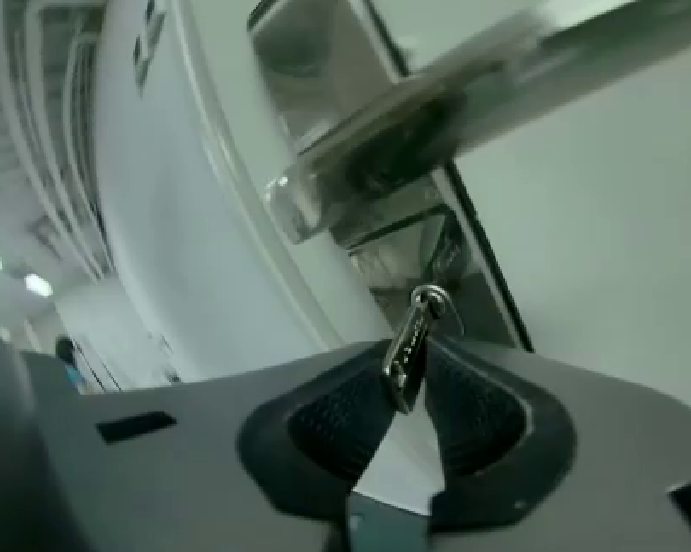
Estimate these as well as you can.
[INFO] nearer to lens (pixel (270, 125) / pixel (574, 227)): pixel (574, 227)
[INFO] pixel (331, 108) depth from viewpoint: 105 mm
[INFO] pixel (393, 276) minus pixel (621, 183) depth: 73 mm
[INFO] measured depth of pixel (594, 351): 101 mm
